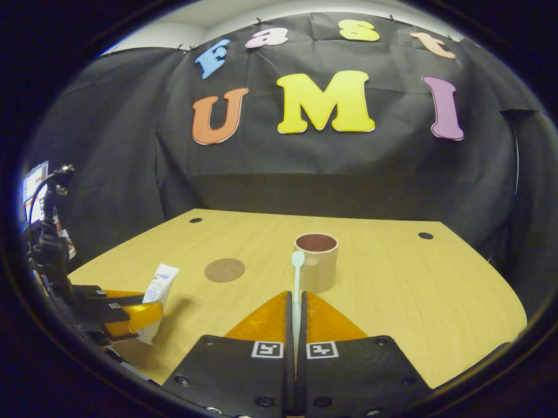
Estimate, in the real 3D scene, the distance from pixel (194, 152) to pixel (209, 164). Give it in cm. 13.1 cm.
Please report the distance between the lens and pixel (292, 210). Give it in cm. 73.0 cm.
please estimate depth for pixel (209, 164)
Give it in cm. 79.1 cm.
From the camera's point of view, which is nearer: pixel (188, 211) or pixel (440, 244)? Pixel (440, 244).
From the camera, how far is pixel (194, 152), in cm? 81.0 cm.
